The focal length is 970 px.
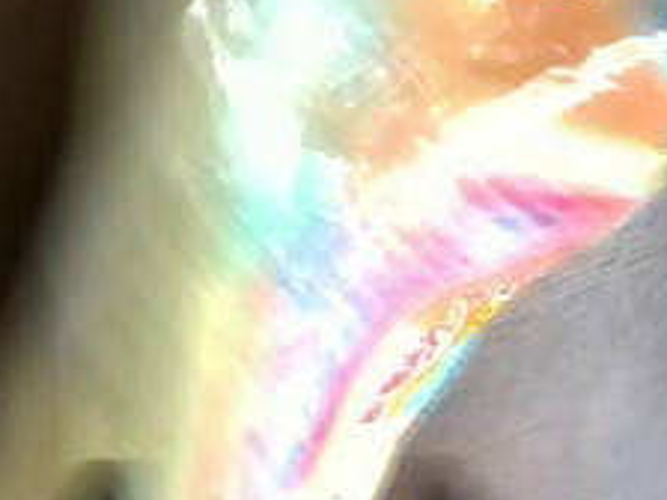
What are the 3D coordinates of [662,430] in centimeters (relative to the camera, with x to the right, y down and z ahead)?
(9.1, 4.9, 27.8)

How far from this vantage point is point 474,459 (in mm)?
256

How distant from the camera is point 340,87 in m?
0.125

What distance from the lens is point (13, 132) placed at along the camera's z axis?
0.159 metres

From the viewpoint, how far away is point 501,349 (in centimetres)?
23.4

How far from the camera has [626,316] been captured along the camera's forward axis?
0.243 meters

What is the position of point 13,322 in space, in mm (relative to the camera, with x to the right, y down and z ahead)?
(-61, 14, 182)

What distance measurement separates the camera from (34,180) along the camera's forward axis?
16.6 centimetres

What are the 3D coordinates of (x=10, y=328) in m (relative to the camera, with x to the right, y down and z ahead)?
(-0.062, 0.015, 0.183)

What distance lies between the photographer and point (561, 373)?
0.811 ft

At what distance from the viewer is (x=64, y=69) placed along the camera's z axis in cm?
15.5

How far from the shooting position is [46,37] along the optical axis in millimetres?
151
